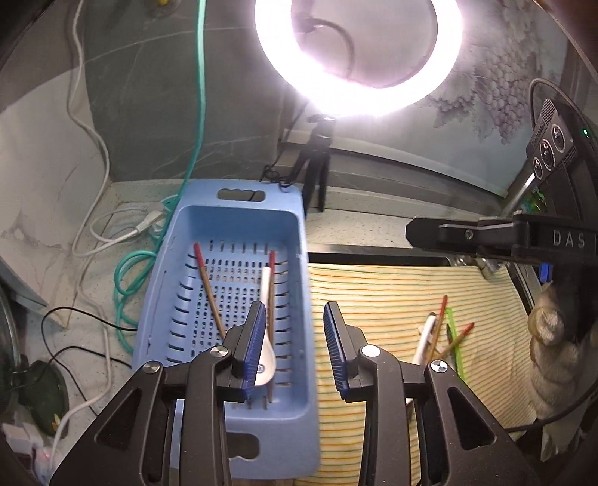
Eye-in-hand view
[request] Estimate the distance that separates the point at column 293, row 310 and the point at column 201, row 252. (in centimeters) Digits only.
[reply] 17.4
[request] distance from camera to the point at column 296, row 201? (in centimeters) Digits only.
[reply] 33.6
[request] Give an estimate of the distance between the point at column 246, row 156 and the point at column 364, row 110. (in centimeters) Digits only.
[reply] 21.3
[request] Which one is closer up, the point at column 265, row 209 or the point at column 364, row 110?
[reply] point at column 364, row 110
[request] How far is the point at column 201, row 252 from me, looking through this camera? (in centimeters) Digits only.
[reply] 33.8
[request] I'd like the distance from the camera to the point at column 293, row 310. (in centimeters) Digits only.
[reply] 27.0
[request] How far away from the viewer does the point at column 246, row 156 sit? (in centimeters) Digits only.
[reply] 37.2
